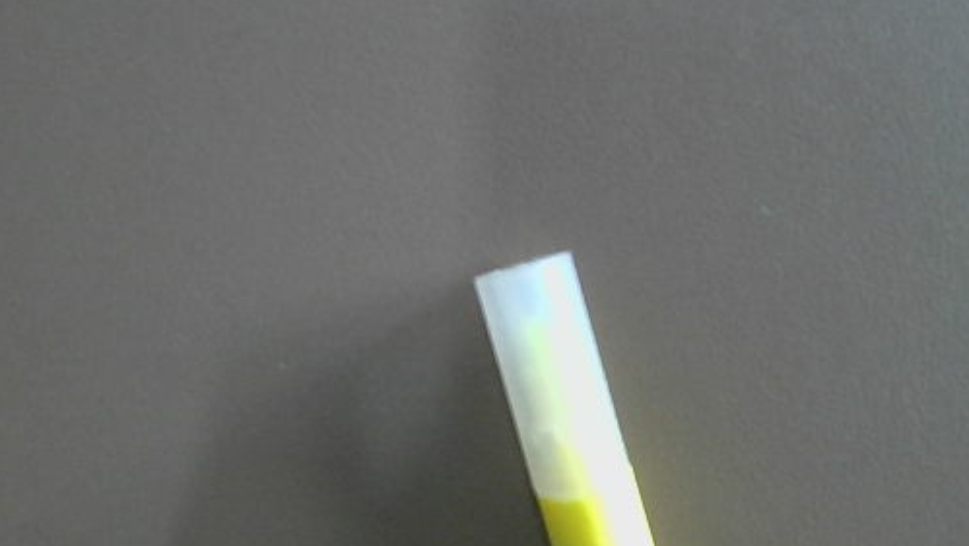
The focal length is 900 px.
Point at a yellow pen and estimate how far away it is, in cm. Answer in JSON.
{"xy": [534, 313], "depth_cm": 13.4}
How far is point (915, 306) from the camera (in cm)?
14.6
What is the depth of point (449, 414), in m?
0.146
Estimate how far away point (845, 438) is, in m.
0.147
